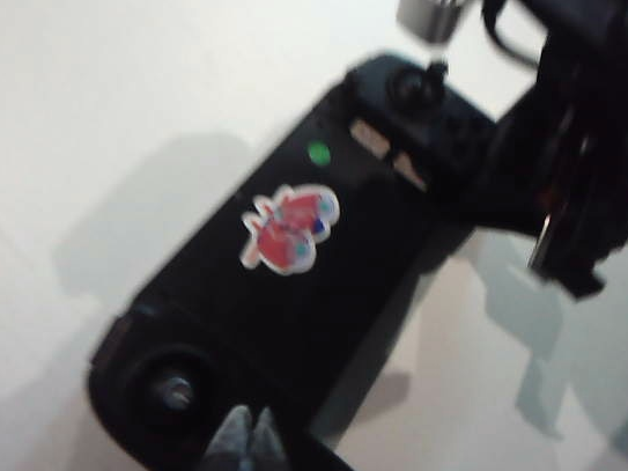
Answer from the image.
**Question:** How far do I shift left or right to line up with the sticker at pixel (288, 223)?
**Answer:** 0.2 centimetres to the right.

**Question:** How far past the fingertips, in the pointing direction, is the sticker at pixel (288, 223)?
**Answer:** Approximately 13.3 centimetres.

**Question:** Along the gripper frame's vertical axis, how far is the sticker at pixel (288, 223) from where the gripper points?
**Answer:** 3.1 centimetres down.

